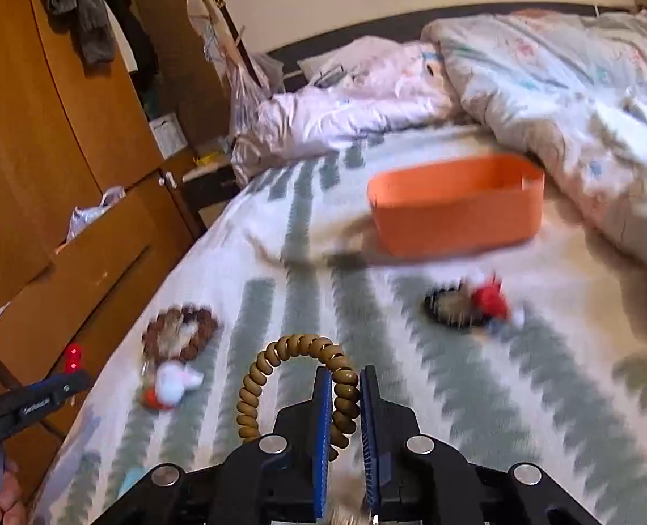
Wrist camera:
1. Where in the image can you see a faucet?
No faucet in view, so I can't say.
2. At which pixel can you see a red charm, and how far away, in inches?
<491, 300>, 10 in
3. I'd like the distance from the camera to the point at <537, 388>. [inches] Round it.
Around 7 in.
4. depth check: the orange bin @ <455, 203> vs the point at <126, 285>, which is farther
Looks like the point at <126, 285>.
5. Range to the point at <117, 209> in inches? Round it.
Close to 43 in.
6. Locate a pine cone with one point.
I don't see a pine cone.
